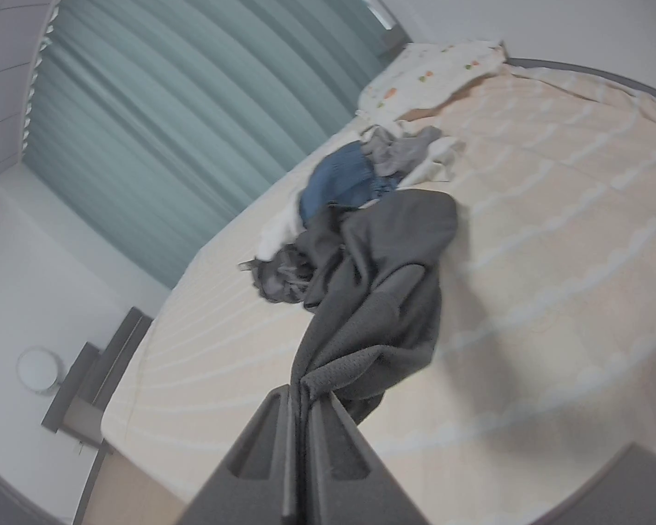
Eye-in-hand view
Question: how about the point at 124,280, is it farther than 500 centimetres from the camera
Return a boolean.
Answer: False

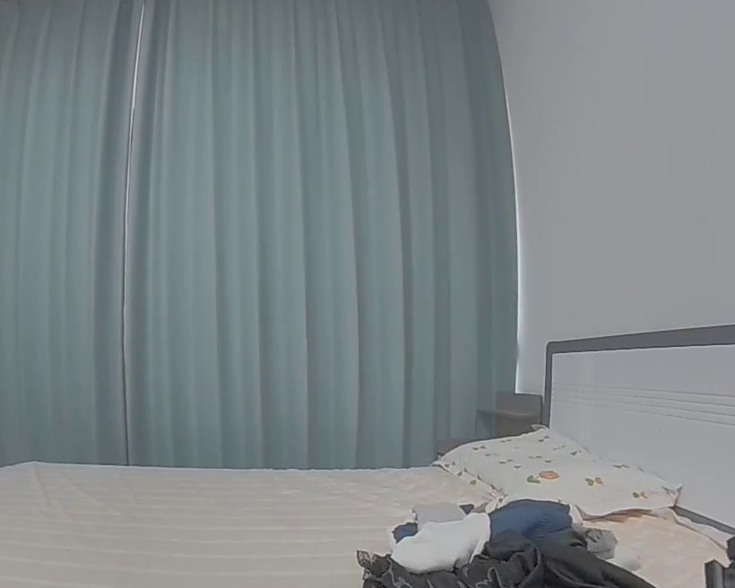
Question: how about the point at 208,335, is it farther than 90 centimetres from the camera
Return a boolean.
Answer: True

